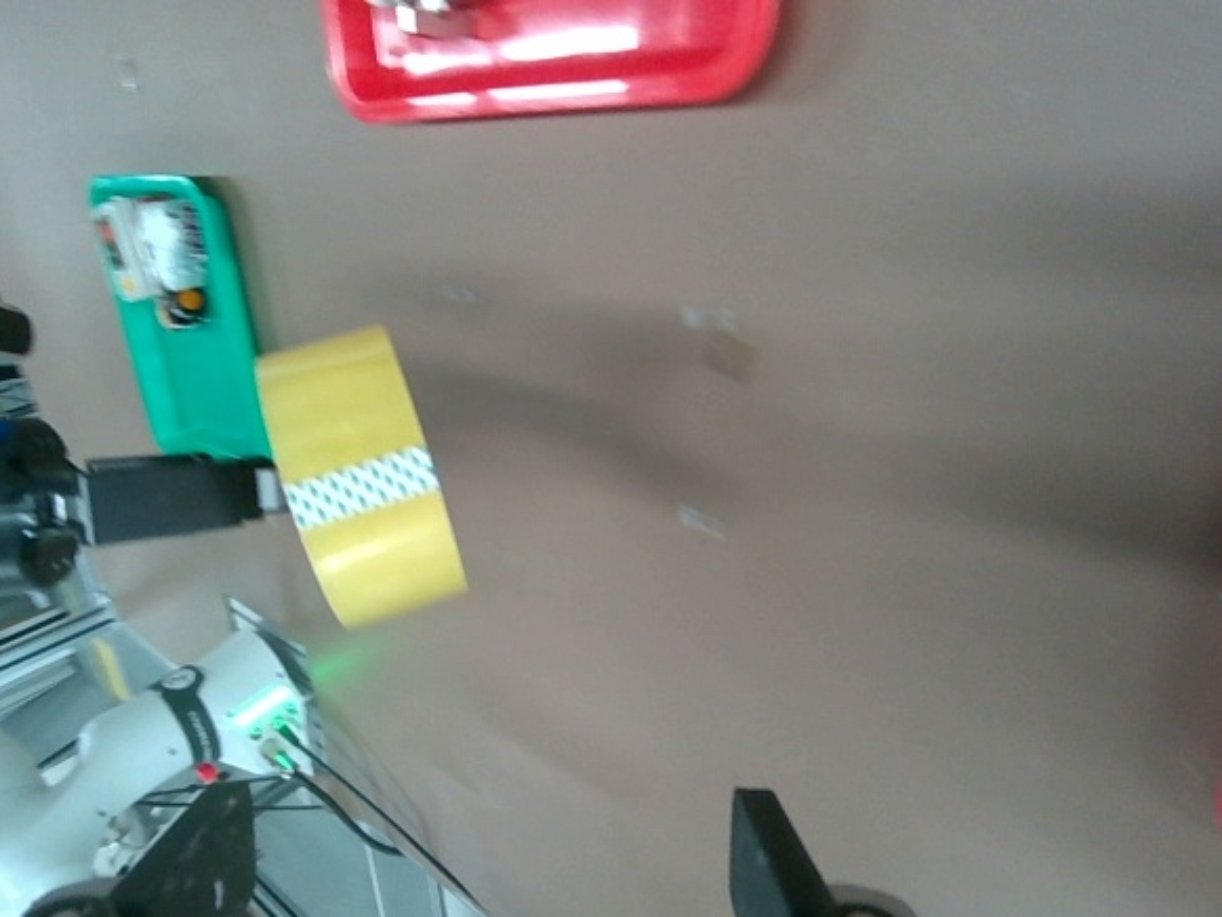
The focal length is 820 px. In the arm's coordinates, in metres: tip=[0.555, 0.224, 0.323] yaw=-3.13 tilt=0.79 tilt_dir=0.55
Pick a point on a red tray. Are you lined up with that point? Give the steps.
Red tray: at (533, 53)
Where the gripper would land if it went straight down: (975, 382)
Error right in the picture ≈ -0.275 m
Error up in the picture ≈ 0.142 m
Picture right, in the arm's axes = (cos(yaw), sin(yaw)) = (cos(-3.13), sin(-3.13)) = (-1.000, -0.012)
Picture up, in the arm's axes = (-sin(yaw), cos(yaw)) = (0.012, -1.000)
Move = error right × picture right + error up × picture up = -0.275 × (-1.000, -0.012) + 0.142 × (0.012, -1.000) = (0.277, -0.139) m
Target = tip + move = (0.555, 0.224) + (0.277, -0.139) = (0.832, 0.085) m
Distance to move = √(0.277² + (-0.139)²) = 0.310 m
Lined up (within 0.02 m)? 0.310 ≥ 0.02, so no
